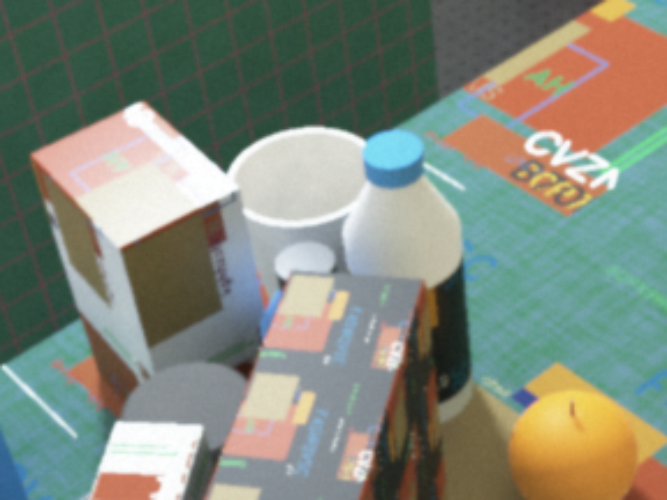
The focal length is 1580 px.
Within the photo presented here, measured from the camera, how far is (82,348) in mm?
956

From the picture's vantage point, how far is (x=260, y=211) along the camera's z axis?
936 millimetres

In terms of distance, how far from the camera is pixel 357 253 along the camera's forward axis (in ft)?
2.649

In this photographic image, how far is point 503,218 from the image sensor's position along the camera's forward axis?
1.001 meters

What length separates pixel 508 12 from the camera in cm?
265.9

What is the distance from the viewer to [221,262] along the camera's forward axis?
809 mm

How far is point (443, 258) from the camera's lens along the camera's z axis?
804mm

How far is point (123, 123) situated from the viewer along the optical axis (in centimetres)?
84.2
